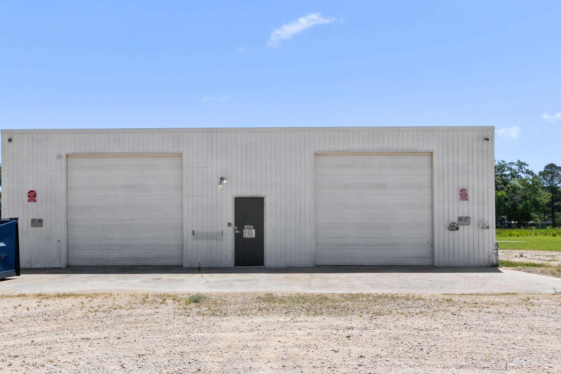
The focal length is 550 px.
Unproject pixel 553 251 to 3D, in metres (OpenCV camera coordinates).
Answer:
(12.00, 2.96, 25.07)

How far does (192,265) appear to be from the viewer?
16133mm

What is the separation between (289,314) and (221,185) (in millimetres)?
8674

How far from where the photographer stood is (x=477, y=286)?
12.1 meters

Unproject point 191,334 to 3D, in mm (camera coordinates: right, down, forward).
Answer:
(-1106, 1837, 6574)

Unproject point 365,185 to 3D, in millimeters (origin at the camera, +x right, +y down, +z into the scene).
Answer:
(2533, 6, 16939)

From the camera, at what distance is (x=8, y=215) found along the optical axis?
1572 centimetres

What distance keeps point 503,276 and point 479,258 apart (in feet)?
8.23

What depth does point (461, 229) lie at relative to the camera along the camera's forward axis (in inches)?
667

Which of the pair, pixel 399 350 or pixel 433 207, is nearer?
pixel 399 350

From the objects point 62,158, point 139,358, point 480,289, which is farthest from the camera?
point 62,158

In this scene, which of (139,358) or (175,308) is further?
(175,308)

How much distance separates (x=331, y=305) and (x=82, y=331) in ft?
13.6

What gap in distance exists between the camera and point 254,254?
16.4m

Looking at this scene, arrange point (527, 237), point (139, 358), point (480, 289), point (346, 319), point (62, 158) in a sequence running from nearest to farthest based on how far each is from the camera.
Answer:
point (139, 358) < point (346, 319) < point (480, 289) < point (62, 158) < point (527, 237)

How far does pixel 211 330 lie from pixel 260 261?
31.5 feet

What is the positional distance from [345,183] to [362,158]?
916 mm

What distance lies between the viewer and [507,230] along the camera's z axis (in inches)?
2236

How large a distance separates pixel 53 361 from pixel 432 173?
13.8 metres

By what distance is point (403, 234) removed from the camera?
16992mm

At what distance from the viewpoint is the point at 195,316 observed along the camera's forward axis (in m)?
7.80

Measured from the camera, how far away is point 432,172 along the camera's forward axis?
17.0 m
